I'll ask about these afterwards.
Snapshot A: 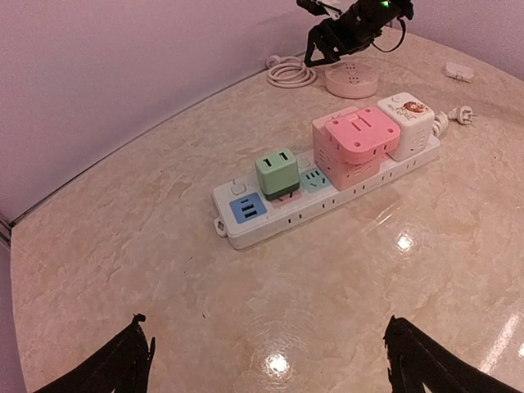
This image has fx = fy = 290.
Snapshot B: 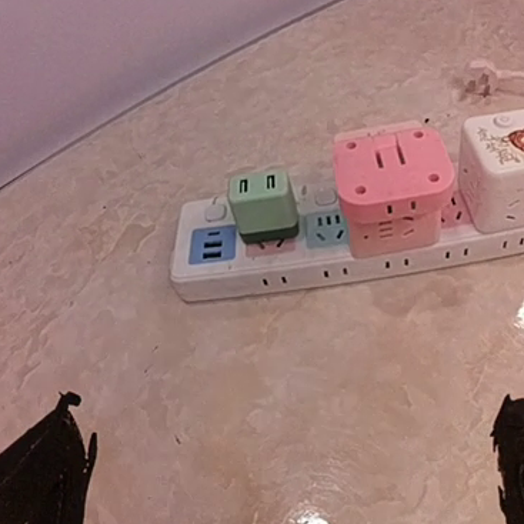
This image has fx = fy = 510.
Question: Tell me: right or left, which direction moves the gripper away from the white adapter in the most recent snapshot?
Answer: left

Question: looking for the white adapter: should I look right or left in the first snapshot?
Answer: right

